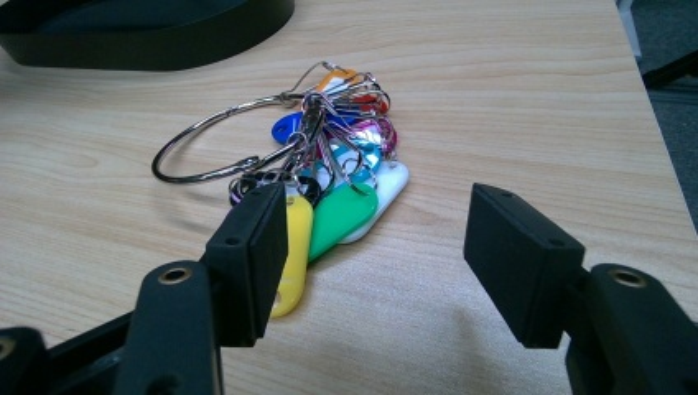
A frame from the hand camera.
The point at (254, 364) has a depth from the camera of 5 inches.
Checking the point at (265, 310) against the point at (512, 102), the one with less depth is the point at (265, 310).
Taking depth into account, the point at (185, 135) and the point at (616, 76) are 9 inches apart.
